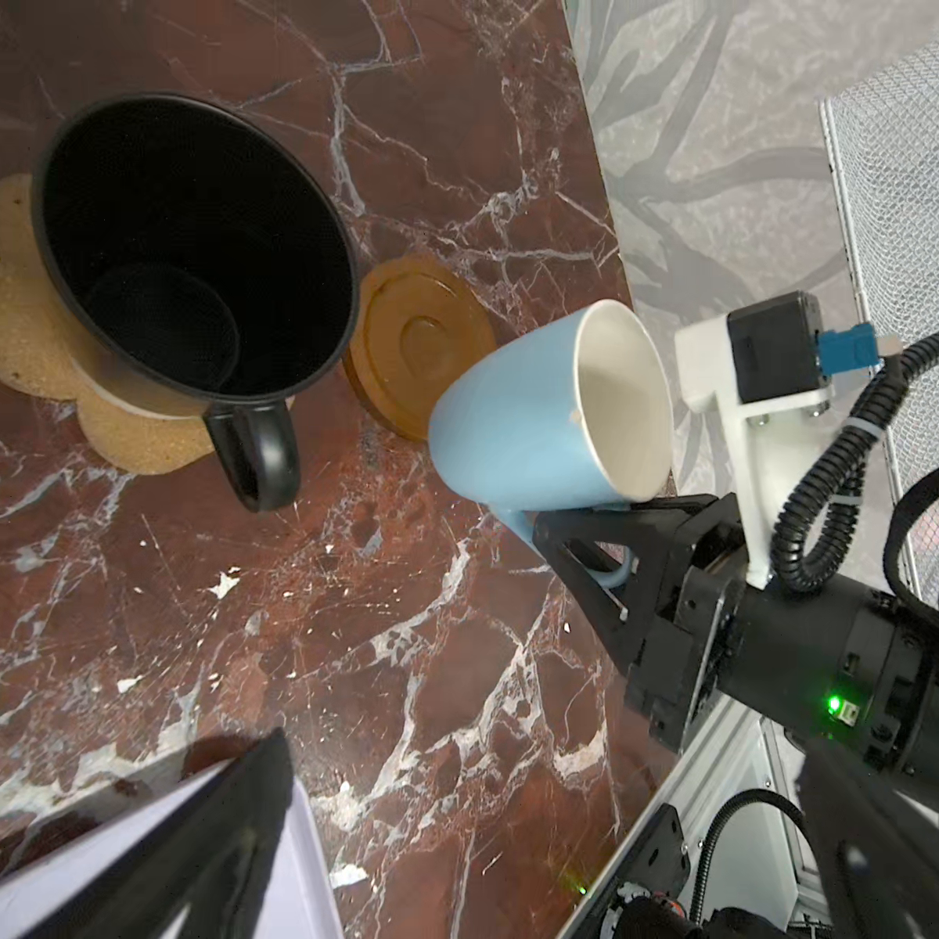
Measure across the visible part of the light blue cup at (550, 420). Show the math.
Actual span ≈ 7.6 cm
Opposite edges: (514, 340), (590, 506)
Span in pixels = √((590 - 514)² + (506 - 340)²) = 183 px
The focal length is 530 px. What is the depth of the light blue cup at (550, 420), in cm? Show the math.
Depth = focal length × actual span / span in pixels = 530 × 7.6 / 183 = 22.0 cm
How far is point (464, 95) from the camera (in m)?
0.389
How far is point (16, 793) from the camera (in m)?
0.198
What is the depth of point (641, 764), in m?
0.461
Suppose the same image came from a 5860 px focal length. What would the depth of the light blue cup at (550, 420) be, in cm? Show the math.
Depth = focal length × actual span / span in pixels = 5860 × 7.6 / 183 = 243.4 cm
